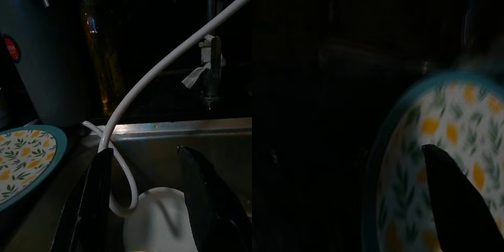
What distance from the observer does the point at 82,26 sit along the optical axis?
1.175 feet

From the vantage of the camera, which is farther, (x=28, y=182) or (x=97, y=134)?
(x=97, y=134)

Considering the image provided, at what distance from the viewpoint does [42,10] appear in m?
0.31

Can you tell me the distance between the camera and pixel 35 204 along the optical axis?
28.7 cm

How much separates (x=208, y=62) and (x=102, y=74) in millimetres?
185

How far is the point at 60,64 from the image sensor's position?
0.36 metres

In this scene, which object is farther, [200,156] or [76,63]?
[76,63]

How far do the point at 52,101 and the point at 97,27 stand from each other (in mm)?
151

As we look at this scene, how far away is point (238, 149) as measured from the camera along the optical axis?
1.136ft

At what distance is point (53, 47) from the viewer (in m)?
0.34

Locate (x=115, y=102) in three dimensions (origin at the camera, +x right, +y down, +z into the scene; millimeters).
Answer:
(-21, -47, 414)

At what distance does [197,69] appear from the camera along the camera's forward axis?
1.124ft

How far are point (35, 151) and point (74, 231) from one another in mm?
277

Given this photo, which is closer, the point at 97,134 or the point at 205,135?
the point at 205,135

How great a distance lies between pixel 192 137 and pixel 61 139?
0.21 meters

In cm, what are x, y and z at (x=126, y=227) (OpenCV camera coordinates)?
(0.0, 18.5, 38.7)

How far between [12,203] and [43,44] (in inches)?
9.52

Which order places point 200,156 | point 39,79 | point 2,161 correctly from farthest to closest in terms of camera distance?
point 39,79
point 2,161
point 200,156

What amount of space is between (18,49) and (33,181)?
22.1 centimetres

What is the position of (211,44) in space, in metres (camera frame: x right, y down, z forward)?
(0.125, -0.119, 0.300)

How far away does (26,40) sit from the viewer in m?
0.33

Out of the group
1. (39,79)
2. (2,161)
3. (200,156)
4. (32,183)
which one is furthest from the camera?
(39,79)

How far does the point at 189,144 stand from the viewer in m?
0.36
